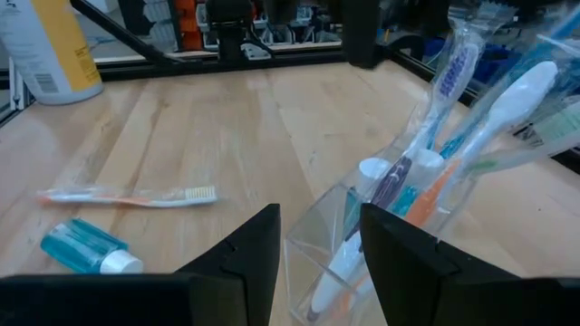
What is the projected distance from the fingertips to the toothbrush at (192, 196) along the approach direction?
16.9 centimetres
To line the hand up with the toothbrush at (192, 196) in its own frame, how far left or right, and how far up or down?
left 11.0 centimetres; down 7.8 centimetres
